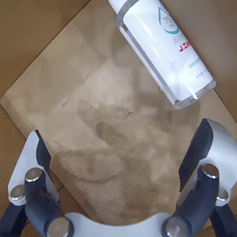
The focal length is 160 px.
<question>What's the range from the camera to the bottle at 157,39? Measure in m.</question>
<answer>0.121 m.</answer>
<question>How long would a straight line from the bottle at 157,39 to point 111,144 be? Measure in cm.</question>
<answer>12.3 cm.</answer>
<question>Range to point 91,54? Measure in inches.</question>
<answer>6.8 in.</answer>
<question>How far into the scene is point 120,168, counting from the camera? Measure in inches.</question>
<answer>7.7 in.</answer>
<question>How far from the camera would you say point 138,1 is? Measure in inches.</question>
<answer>4.5 in.</answer>
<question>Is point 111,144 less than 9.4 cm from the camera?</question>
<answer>No.</answer>
